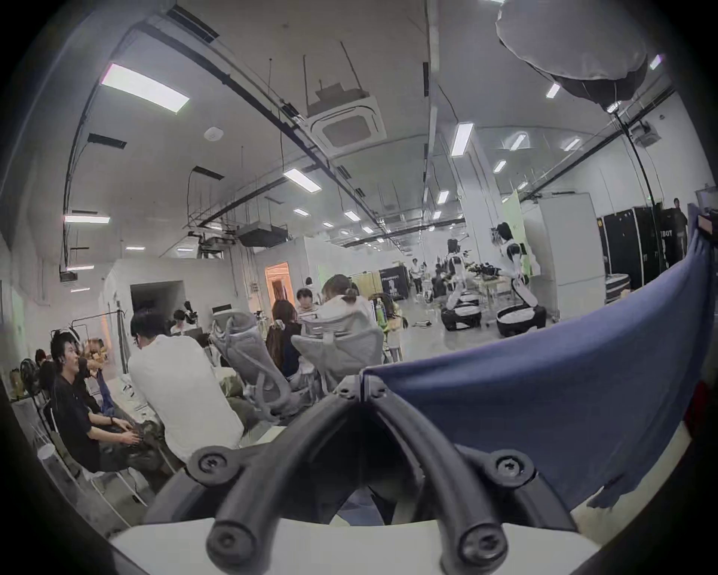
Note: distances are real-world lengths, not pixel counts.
point-to-point distance pixel (501,160)–pixel (542,325): 5.60 m
Euclidean pixel (407,334)–pixel (513,247): 2.41 m
nearer to lens (pixel (333,240) / pixel (364,99)): Pixel (364,99)
